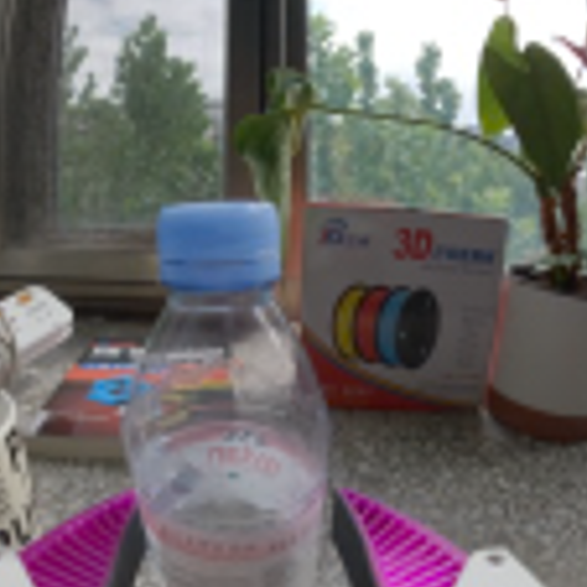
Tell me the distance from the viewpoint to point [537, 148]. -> ~0.378 metres
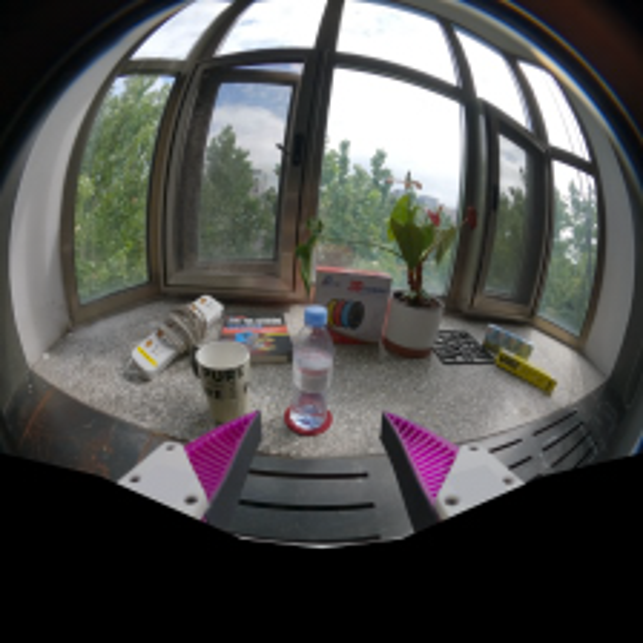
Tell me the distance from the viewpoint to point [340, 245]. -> ~0.951 metres
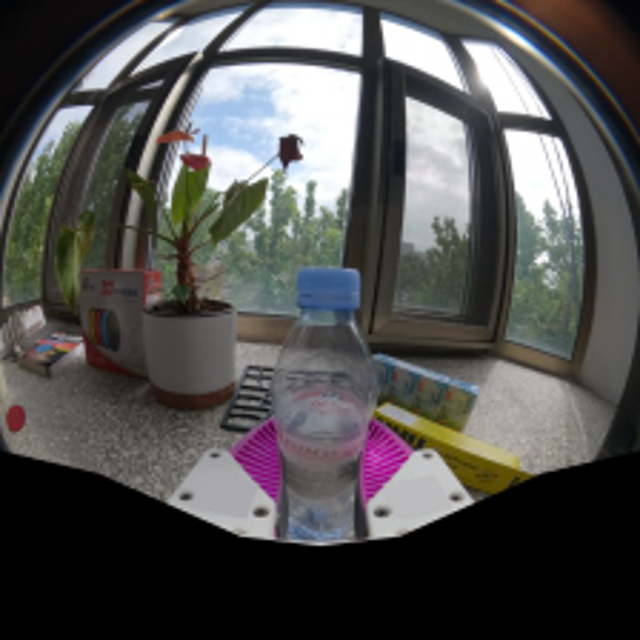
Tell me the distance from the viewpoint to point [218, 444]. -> ~0.276 metres
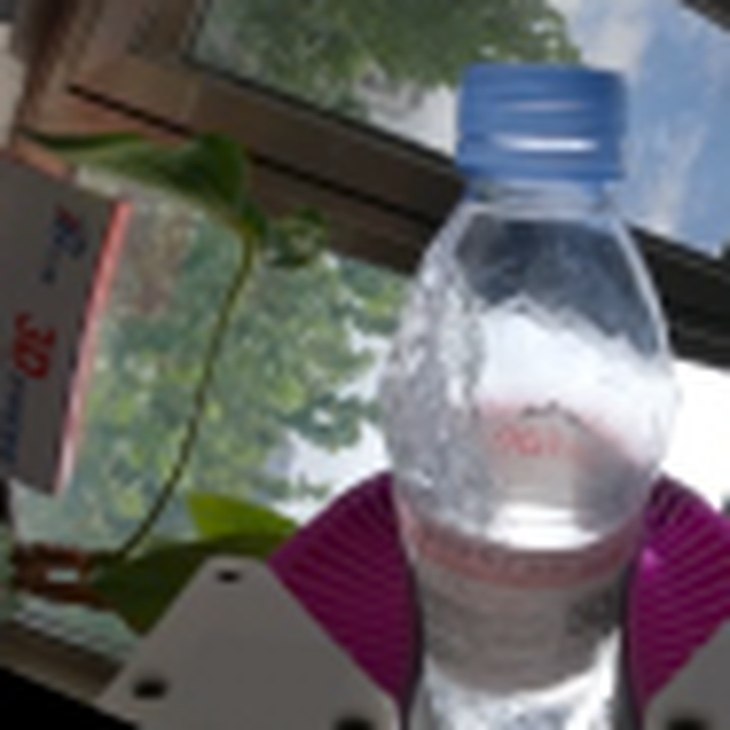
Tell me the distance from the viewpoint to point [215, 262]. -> ~0.750 metres
